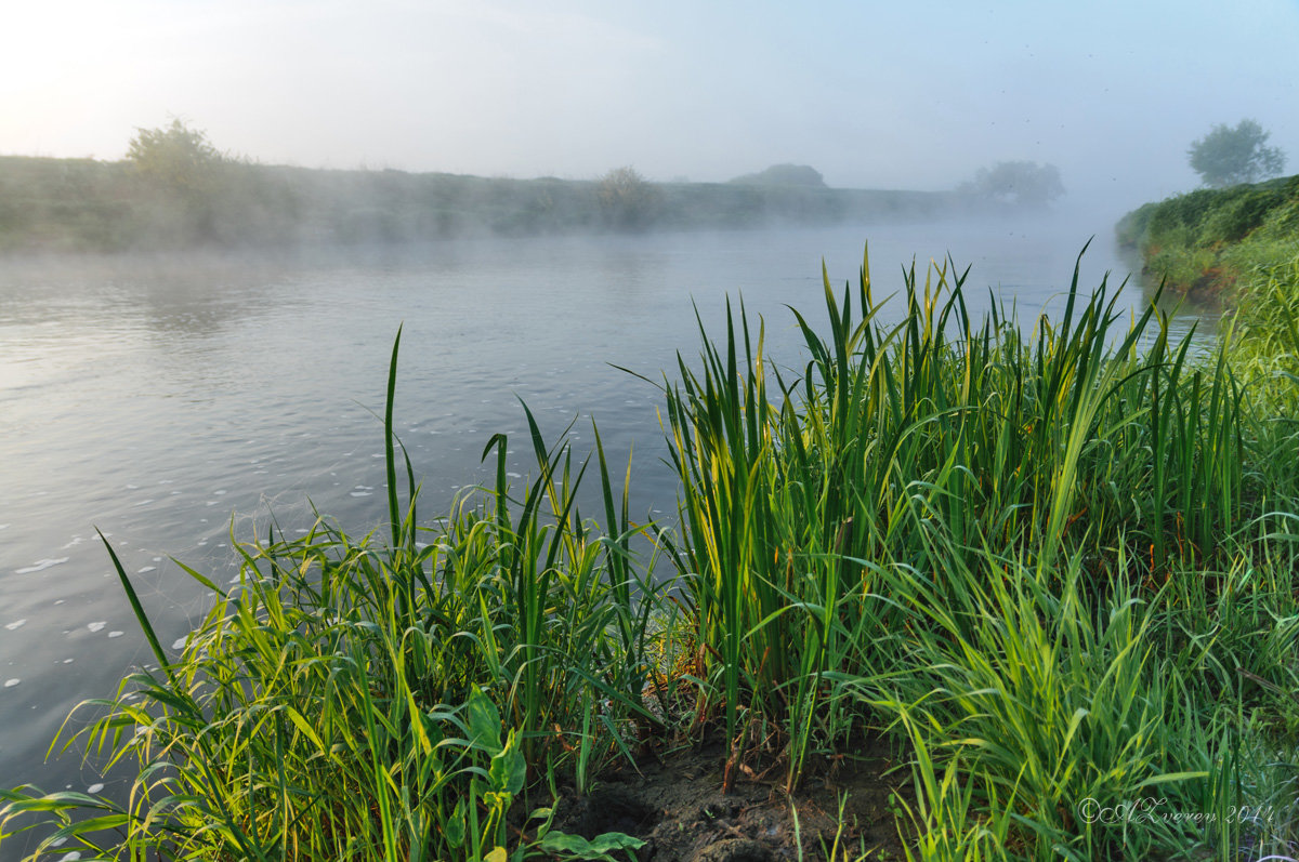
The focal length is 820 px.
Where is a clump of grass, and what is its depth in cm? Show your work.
Location: (929, 478)
Edge pixels: (676, 556), (1233, 381)
Span in pixels = sqrt((1233 - 676)^2 + (556 - 381)^2) = 584 px
Actual span ≈ 130.0 cm
Depth = focal length * actual span / span in pixels = 820 * 130.0 / 584 = 182.5 cm
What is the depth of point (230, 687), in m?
1.588
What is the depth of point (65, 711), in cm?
256.0
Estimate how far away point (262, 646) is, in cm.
151.4
